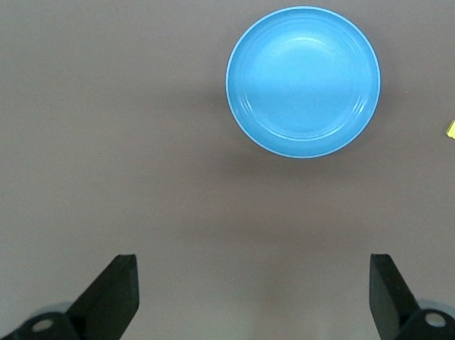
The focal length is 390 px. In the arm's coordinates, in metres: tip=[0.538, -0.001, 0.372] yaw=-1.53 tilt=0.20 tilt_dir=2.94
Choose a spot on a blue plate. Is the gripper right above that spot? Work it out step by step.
Blue plate: at (302, 69)
Going straight down, the gripper lands at: (285, 82)
Offset right in the picture: about 0.024 m
Offset up in the picture: about 0.017 m
Picture right, in the arm's axes = (cos(yaw), sin(yaw)) = (cos(-1.53), sin(-1.53)) = (0.041, -0.999)
Picture up, in the arm's axes = (-sin(yaw), cos(yaw)) = (0.999, 0.041)
Move = offset right * picture right + offset up * picture up = 0.024 * (0.041, -0.999) + 0.017 * (0.999, 0.041) = (0.018, -0.023) m
Goal = tip + move = (0.538, -0.001) + (0.018, -0.023) = (0.556, -0.024) m
Distance to move = sqrt(0.018^2 + (-0.023)^2) = 0.029 m
Lined up (within 0.02 m)? 0.029 >= 0.02, so no
